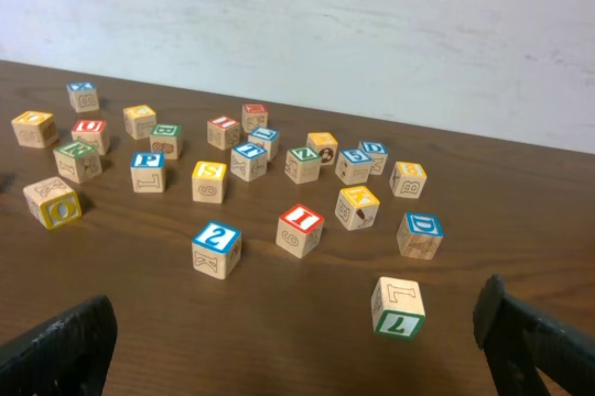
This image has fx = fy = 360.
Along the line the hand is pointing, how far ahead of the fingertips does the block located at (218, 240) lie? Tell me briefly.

About 16.7cm.

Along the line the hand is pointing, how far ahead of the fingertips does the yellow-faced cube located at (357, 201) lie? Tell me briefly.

About 24.1cm.

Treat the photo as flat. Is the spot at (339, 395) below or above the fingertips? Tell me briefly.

In the photo, the spot at (339, 395) is below the fingertips.

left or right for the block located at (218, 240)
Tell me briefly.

Left, judging by the image.

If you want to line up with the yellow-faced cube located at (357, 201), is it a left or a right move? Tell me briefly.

Looks like right.

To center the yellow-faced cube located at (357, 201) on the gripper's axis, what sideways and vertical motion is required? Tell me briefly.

Move 6.2cm to the right and 7.7cm down.

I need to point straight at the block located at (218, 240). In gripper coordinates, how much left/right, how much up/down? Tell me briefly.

It's 5.8cm to the left and 7.6cm down.

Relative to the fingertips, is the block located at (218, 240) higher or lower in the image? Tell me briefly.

The block located at (218, 240) is higher in the image.

